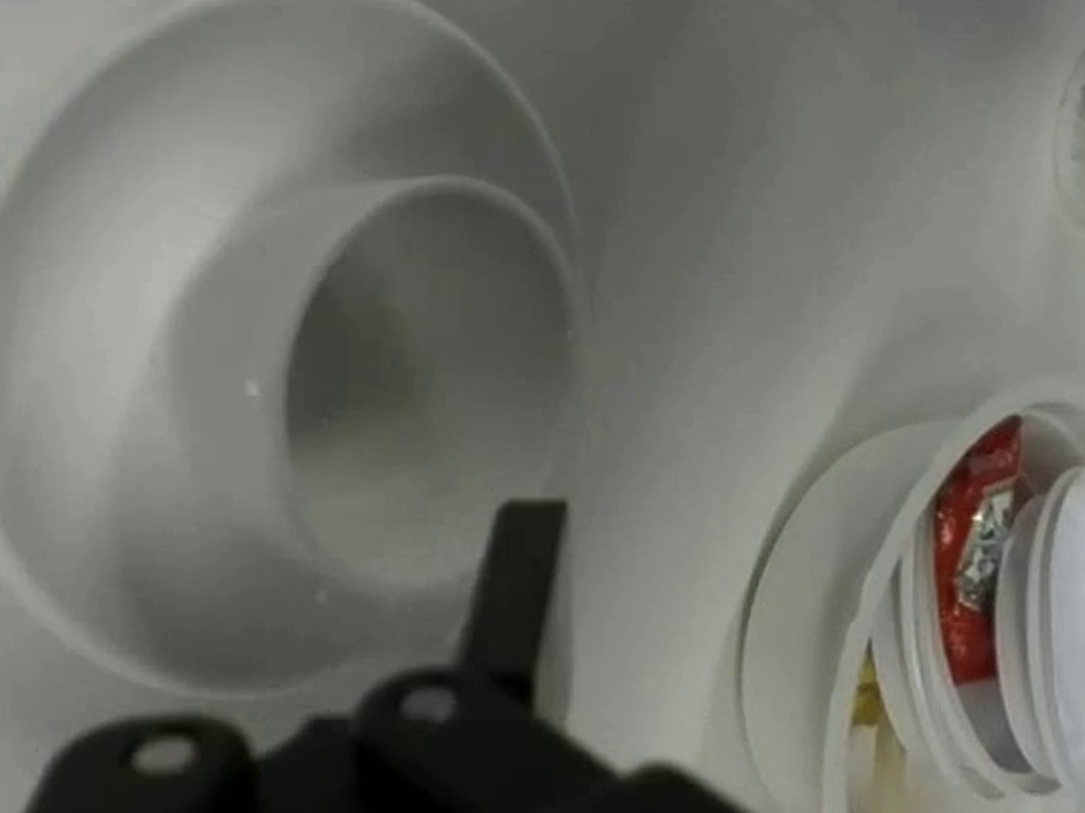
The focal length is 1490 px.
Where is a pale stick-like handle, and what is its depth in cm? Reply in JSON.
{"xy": [885, 803], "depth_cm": 36.2}
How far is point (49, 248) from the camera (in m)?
0.23
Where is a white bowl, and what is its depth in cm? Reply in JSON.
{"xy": [814, 611], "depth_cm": 36.6}
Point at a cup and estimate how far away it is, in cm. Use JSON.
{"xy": [242, 386], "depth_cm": 23.1}
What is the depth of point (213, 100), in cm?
24.3
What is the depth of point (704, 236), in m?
0.34
